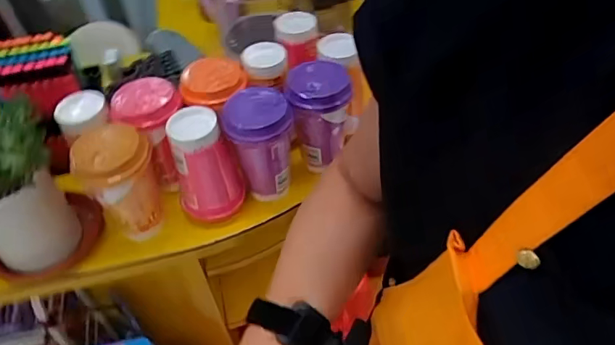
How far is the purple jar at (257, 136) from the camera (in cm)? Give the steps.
Opposite edges: (240, 90), (285, 193)
Actual size ≈ 13.8 cm
Size in the image = √((285 - 240)² + (193 - 90)²) = 112 px
Focal length ≈ 480 px
Depth = focal length · actual size / size in the image = 480 · 13.8 / 112 = 59.1 cm
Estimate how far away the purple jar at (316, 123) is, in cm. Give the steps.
Opposite edges: (303, 62), (331, 162)
Actual size ≈ 13.3 cm
Size in the image = √((331 - 303)² + (162 - 62)²) = 104 px
Depth = focal length · actual size / size in the image = 480 · 13.3 / 104 = 61.4 cm
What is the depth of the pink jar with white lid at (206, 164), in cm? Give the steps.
Opposite edges: (194, 105), (219, 221)
Actual size ≈ 14.1 cm
Size in the image = √((219 - 194)² + (221 - 105)²) = 119 px
Depth = focal length · actual size / size in the image = 480 · 14.1 / 119 = 56.9 cm
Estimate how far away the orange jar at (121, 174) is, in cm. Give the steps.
Opposite edges: (76, 139), (159, 230)
Actual size ≈ 14.3 cm
Size in the image = √((159 - 76)² + (230 - 139)²) = 123 px
Depth = focal length · actual size / size in the image = 480 · 14.3 / 123 = 55.8 cm
